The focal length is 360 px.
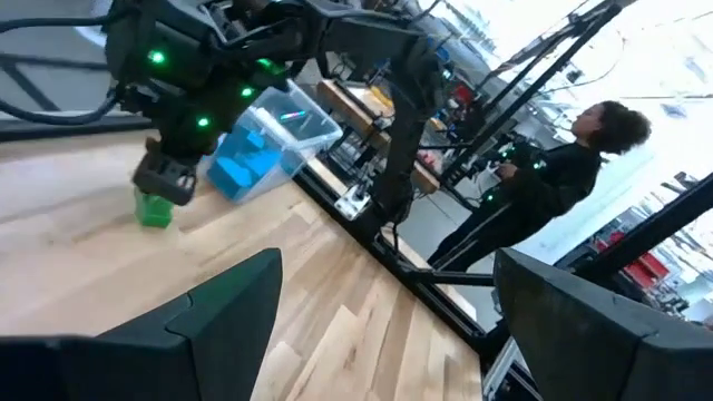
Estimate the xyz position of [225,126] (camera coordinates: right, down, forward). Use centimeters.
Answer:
(-13.6, -7.9, 36.8)

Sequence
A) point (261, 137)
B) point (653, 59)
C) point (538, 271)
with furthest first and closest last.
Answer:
point (653, 59)
point (261, 137)
point (538, 271)

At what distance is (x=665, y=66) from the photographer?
3865mm

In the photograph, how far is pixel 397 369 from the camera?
54.9 centimetres

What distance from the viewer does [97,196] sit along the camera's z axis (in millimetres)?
410

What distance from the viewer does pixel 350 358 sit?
50.0 centimetres

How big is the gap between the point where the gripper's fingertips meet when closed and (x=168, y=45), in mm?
291

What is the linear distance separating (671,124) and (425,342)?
16.329ft

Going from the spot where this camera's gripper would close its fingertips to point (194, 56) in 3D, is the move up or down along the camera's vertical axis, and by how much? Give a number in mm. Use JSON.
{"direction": "up", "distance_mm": 146}

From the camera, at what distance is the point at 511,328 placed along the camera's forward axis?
0.096 meters

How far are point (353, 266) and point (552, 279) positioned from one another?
612 millimetres

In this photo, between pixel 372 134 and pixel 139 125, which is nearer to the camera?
pixel 139 125

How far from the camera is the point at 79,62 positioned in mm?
1983

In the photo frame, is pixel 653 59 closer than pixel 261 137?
No

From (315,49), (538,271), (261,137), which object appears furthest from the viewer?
(261,137)

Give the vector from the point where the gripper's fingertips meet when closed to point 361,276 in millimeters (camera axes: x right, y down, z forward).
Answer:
(-5, 117, 566)

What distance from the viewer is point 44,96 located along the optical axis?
1.633m

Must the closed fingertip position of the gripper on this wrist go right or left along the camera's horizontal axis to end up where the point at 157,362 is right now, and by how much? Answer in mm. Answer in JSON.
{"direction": "left", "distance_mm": 39}

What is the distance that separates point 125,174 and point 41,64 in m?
1.936

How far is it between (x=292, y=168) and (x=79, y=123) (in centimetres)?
32.0

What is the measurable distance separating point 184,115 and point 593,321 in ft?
1.201

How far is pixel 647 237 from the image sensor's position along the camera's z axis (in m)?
0.619

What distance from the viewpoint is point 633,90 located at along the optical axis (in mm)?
4124

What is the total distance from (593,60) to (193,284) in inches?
200.40

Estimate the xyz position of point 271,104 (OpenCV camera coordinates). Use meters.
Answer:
(-0.181, -0.206, 0.744)

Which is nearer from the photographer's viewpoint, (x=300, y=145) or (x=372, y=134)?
(x=300, y=145)

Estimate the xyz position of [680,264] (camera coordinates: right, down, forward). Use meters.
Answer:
(3.732, 0.706, 4.147)
